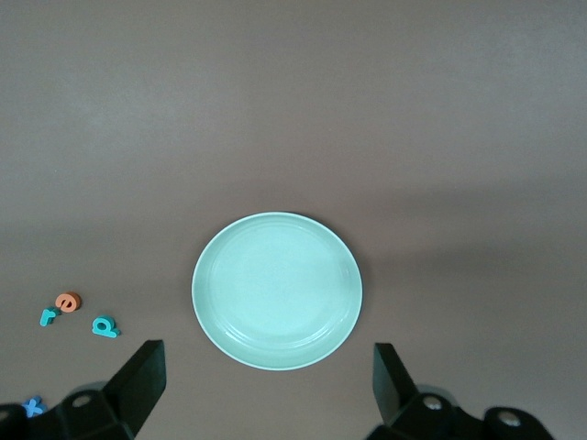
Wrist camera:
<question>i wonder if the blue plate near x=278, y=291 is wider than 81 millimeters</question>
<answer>Yep.</answer>
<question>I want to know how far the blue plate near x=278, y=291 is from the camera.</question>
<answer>43.5 centimeters.</answer>
